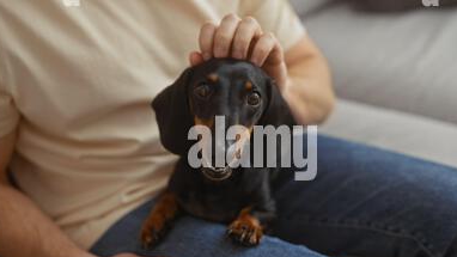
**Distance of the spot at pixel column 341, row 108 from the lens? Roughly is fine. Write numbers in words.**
seven feet

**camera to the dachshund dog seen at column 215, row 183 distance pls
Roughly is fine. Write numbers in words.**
four feet

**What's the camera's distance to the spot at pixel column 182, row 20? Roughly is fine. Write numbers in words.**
four feet

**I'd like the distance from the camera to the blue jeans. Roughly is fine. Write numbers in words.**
five feet

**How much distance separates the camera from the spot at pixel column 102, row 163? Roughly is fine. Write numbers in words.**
five feet

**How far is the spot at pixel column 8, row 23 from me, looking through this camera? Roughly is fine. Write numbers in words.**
four feet

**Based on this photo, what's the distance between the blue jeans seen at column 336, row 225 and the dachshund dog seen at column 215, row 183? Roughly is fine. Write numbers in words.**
one foot

